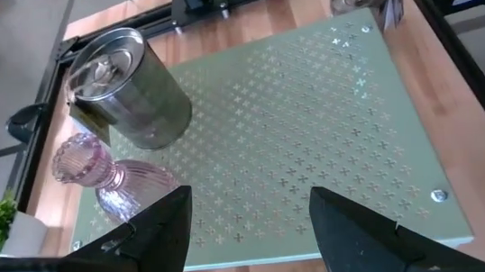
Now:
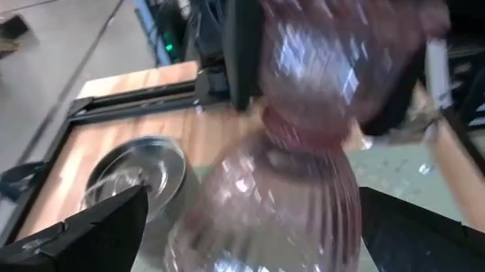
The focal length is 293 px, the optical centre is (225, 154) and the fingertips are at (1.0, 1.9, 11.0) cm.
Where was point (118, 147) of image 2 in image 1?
[91, 45]
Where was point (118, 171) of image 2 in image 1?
[91, 61]
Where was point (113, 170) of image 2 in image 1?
[88, 62]
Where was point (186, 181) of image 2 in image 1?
[145, 58]
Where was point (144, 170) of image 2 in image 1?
[113, 56]
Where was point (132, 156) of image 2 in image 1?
[103, 50]
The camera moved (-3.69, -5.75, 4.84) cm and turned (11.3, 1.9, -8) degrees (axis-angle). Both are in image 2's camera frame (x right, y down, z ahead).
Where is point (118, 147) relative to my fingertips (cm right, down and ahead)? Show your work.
Same point in image 1: (91, 45)
Lens distortion: small
Corrected for the turn = (91, 45) rotated by (-11.3, -1.9, 8) degrees = (99, 89)
Disparity in y = 89 − 147 = -58 px
Pixels from centre = 89 − 154 = -65 px
Depth = (focal length × move down − pixels from centre × move ahead) ÷ disparity = (293 × (-5.75) − (-65) × 4.84) ÷ (-58) = (-1684.75 − (-314.6)) ÷ (-58) = -1370.15 ÷ (-58) = 23.6 cm
Right of the camera = (x − centre x) × depth ÷ focal length = (118 − 225) × 23.6 ÷ 293 = -8.6 cm
Down from the camera = (y − centre y) × depth ÷ focal length = (147 − 154) × 23.6 ÷ 293 = -0.6 cm
From the fingertips = (right, down, depth) − fingertips = (-8.6, -0.6, 23.6) − (1.0, 1.9, 11.0) = (-9.6, -2.5, 12.6) cm
Between the fingers? no
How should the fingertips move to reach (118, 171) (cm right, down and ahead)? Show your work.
Same point in image 1: (91, 61)
Lens distortion: small
Corrected for the turn = (91, 61) rotated by (-11.3, -1.9, 8) degrees = (96, 103)
Disparity in y = 103 − 171 = -68 px
Pixels from centre = 103 − 154 = -51 px
Depth = (focal length × move down − pixels from centre × move ahead) ÷ disparity = (293 × (-5.75) − (-51) × 4.84) ÷ (-68) = (-1684.75 − (-246.84)) ÷ (-68) = -1437.91 ÷ (-68) = 21.1 cm
Right of the camera = (x − centre x) × depth ÷ focal length = (118 − 225) × 21.1 ÷ 293 = -7.7 cm
Down from the camera = (y − centre y) × depth ÷ focal length = (171 − 154) × 21.1 ÷ 293 = 1.2 cm
From the fingertips = (right, down, depth) − fingertips = (-7.7, 1.2, 21.1) − (1.0, 1.9, 11.0) = (-8.7, -0.7, 10.1) cm
Between the fingers? no
